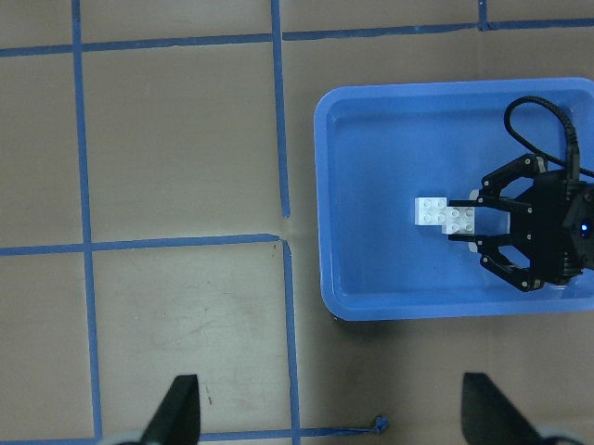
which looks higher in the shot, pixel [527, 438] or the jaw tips The jaw tips are higher in the shot.
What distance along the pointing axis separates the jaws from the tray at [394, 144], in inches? 14.6 in in the pointing direction.
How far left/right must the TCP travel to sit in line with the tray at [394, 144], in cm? 10.2 cm to the right, more or less.
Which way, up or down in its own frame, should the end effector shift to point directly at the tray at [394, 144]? It's up in the gripper's frame.
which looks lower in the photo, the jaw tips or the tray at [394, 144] The jaw tips are lower in the photo.
